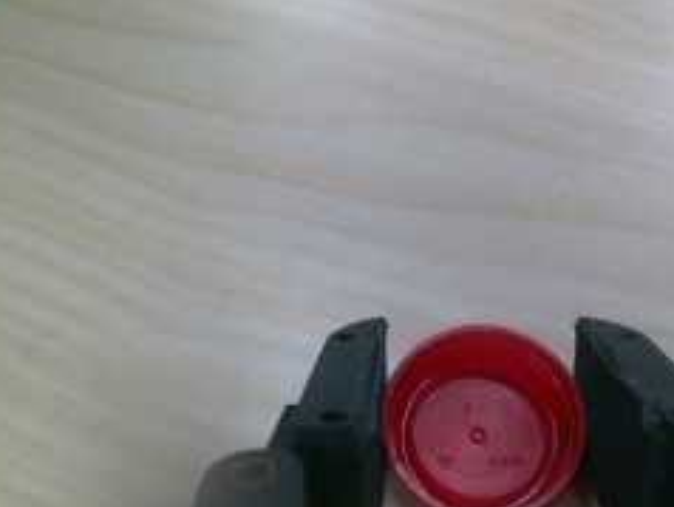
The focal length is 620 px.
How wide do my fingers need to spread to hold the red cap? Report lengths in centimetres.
2.9
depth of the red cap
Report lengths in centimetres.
9.3
